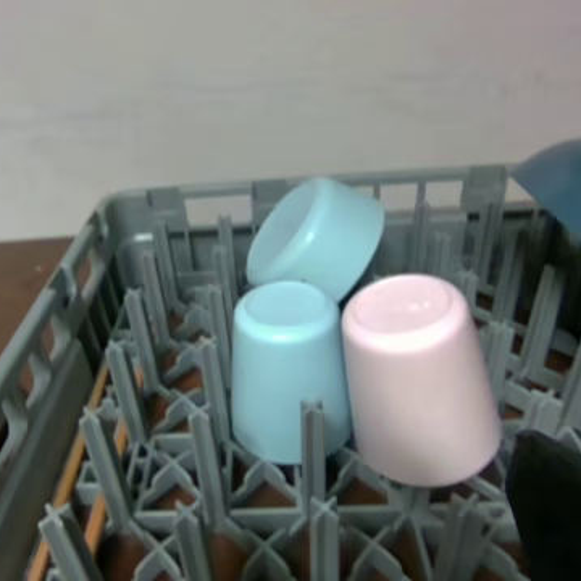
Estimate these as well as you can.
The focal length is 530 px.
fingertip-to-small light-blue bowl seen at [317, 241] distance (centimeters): 26.9
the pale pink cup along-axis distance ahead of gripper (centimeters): 11.7
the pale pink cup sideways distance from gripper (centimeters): 8.1 right
